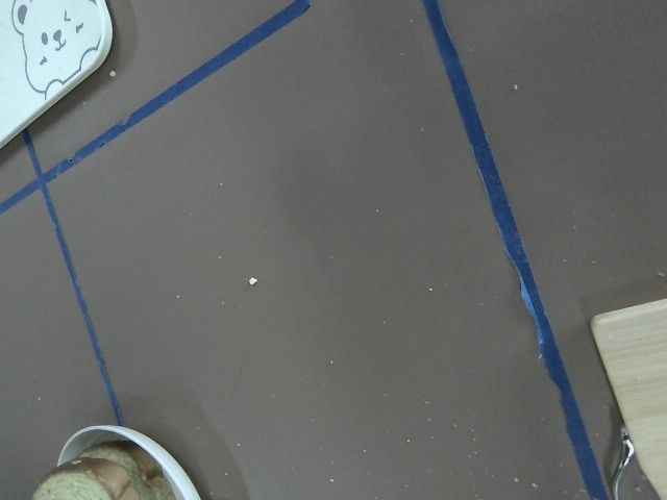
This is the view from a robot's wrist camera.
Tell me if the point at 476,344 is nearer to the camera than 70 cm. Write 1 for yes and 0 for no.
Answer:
1
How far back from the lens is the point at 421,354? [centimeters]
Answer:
roughly 31.4 cm
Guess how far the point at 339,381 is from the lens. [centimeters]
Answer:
roughly 34.6 cm
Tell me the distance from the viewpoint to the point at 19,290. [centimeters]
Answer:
roughly 51.0 cm
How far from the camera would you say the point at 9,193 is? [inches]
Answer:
roughly 19.4 in
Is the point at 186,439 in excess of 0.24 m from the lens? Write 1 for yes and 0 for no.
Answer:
1
